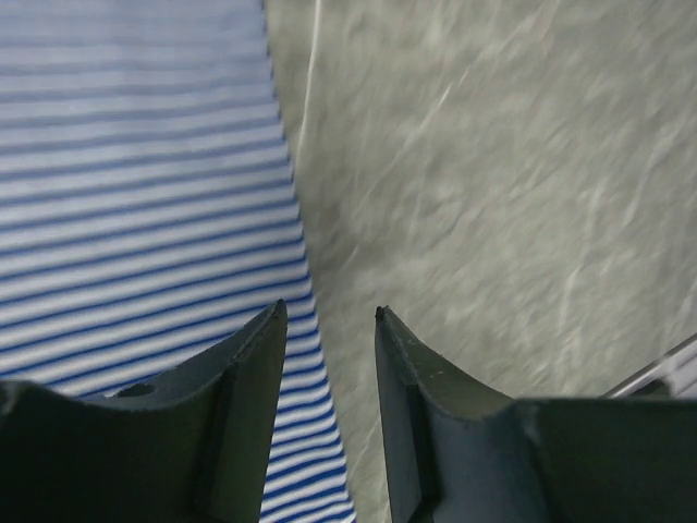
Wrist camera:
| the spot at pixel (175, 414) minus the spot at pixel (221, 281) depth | -14.9 cm. |
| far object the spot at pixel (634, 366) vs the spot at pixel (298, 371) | The spot at pixel (634, 366). |
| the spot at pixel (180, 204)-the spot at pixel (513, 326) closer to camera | The spot at pixel (180, 204). |
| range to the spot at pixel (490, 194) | 26.8 cm. |
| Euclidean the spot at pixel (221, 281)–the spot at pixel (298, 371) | 6.5 cm. |
